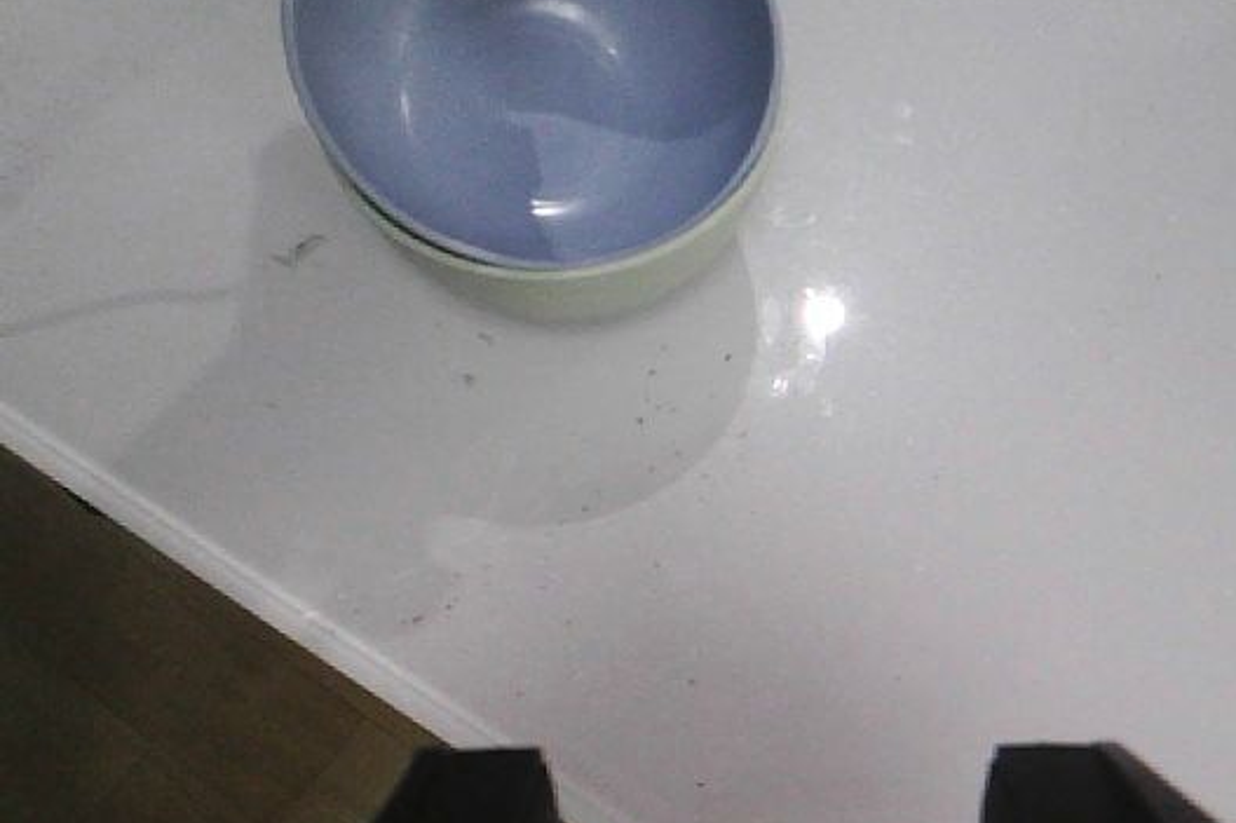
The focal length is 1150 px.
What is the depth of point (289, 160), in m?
0.393
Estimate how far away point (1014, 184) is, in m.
0.399
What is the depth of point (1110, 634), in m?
0.337
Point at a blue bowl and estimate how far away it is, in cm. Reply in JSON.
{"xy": [540, 127], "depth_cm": 38.2}
